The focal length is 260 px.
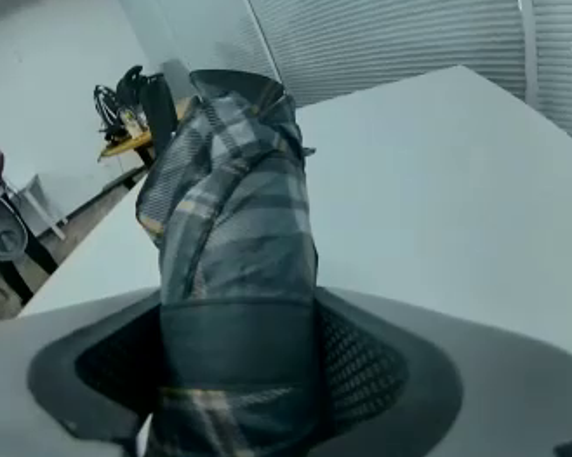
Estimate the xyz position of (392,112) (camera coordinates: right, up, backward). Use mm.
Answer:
(235, 236, -513)

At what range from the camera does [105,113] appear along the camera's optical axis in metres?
1.36

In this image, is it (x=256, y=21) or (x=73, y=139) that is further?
(x=73, y=139)

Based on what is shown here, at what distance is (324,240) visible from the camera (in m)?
0.34

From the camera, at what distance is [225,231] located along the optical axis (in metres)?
0.08

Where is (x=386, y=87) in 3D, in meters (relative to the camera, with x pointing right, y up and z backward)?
(0.277, 0.351, -0.607)

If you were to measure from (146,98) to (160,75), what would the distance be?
109mm

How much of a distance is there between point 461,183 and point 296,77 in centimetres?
101.1

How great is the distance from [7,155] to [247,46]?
2.71 meters

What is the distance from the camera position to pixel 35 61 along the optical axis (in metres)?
1.52

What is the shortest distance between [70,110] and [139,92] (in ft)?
6.72

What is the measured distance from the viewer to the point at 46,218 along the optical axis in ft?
6.26

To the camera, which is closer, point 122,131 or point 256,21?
point 256,21

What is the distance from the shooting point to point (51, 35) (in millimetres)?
1495

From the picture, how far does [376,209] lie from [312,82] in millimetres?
932

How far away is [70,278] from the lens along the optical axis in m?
0.46

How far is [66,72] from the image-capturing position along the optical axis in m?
1.76

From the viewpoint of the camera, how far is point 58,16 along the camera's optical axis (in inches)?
56.70

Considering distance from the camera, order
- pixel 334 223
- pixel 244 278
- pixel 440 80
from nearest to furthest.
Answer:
1. pixel 244 278
2. pixel 334 223
3. pixel 440 80

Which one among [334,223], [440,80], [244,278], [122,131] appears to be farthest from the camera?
[122,131]

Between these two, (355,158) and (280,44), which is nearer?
(355,158)

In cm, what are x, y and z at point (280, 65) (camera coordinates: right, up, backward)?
(-0.8, 76.9, -108.6)

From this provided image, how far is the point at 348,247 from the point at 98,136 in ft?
9.80
